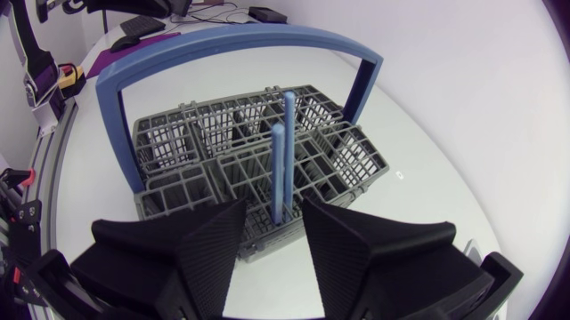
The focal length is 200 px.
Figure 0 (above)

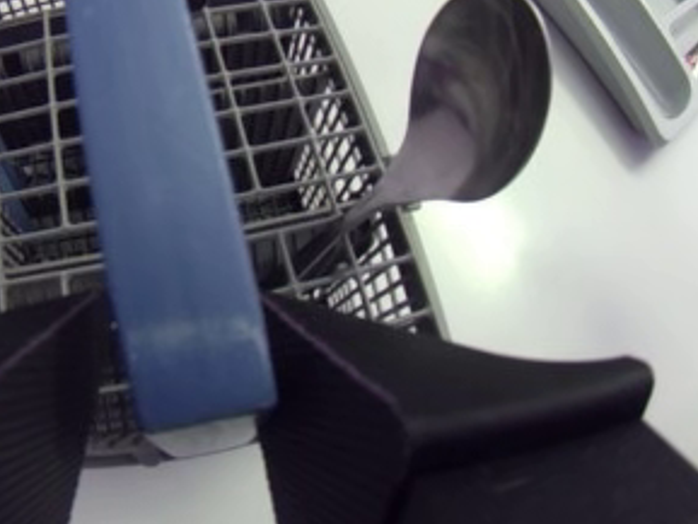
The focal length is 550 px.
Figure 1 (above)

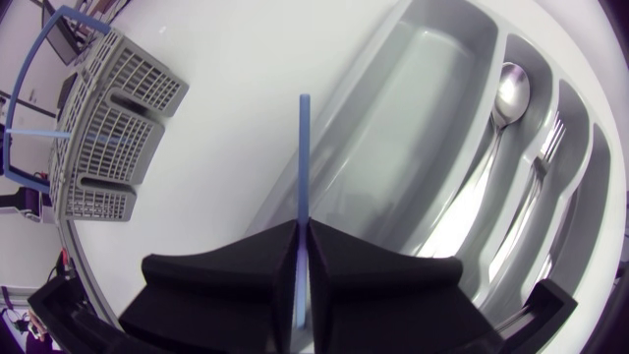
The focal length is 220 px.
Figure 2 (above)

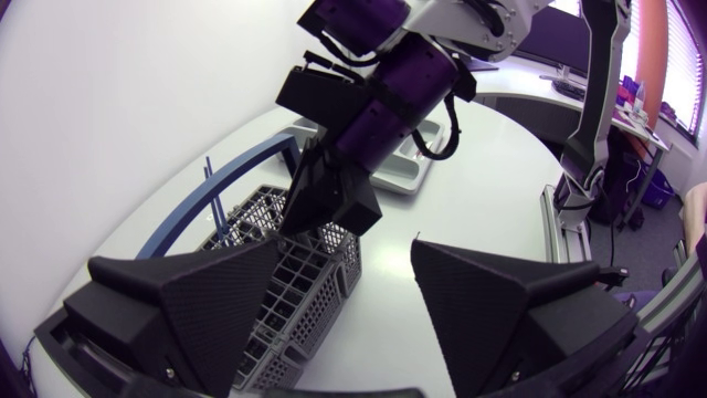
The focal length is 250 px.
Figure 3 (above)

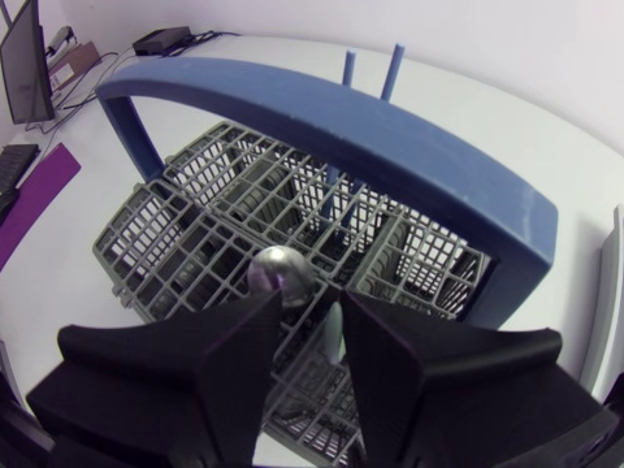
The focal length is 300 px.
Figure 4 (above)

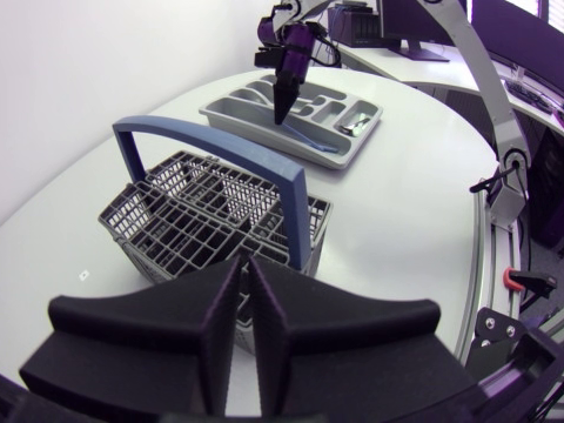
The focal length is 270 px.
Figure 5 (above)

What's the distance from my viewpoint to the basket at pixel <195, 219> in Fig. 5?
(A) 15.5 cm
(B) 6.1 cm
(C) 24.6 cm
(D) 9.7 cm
C
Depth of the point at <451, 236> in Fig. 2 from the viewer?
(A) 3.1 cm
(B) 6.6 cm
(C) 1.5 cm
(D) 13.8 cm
D
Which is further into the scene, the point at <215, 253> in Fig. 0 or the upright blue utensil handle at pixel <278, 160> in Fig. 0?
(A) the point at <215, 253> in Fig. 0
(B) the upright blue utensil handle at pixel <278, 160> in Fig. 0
B
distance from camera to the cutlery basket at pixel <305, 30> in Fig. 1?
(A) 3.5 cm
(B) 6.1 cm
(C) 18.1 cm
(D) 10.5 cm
C
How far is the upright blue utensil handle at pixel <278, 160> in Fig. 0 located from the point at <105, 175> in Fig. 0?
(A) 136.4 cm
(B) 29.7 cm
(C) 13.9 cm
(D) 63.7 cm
B
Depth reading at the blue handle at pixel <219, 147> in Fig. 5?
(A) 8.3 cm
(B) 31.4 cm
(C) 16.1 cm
C
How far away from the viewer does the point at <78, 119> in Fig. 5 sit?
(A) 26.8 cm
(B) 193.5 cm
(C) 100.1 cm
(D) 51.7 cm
D
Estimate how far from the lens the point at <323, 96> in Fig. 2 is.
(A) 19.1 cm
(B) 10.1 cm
A
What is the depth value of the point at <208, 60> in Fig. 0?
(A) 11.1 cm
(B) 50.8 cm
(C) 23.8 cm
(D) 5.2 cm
B
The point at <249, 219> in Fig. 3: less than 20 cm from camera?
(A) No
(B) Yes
A
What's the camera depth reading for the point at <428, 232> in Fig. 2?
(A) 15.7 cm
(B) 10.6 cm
B
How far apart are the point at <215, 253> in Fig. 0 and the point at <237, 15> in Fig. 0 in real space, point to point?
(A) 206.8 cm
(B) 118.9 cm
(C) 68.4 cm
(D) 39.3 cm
B
